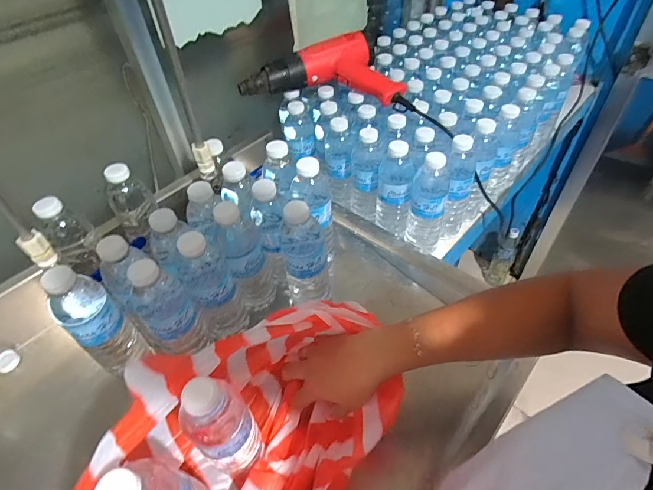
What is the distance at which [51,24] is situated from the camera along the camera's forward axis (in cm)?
66.5

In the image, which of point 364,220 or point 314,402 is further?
point 364,220

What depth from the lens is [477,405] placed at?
52.4 cm

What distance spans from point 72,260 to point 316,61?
0.523m

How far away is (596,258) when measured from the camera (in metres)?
1.895

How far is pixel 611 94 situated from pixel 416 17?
56.7 centimetres

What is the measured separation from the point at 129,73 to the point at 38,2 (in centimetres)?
22.2

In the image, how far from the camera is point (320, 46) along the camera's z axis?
2.350 ft

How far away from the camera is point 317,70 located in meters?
0.720

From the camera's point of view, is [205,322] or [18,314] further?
[18,314]

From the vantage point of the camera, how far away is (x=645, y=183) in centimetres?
191.7

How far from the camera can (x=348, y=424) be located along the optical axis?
0.466 metres

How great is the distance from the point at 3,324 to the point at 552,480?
709 millimetres

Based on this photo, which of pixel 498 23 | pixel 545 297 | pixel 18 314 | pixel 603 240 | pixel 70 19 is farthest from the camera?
pixel 603 240

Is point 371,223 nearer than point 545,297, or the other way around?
point 545,297

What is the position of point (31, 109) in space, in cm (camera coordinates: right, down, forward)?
(-51.0, -23.4, 66.9)

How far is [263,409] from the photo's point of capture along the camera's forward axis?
499 mm

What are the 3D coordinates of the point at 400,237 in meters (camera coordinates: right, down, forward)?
(0.133, -0.013, 0.702)

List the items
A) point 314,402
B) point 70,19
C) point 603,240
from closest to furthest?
point 314,402
point 70,19
point 603,240

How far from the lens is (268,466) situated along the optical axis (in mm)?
446

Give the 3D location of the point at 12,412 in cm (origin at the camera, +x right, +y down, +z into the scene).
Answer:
(-47.7, 25.4, 58.8)

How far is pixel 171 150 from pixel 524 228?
132.7 centimetres

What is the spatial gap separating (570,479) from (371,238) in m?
0.520
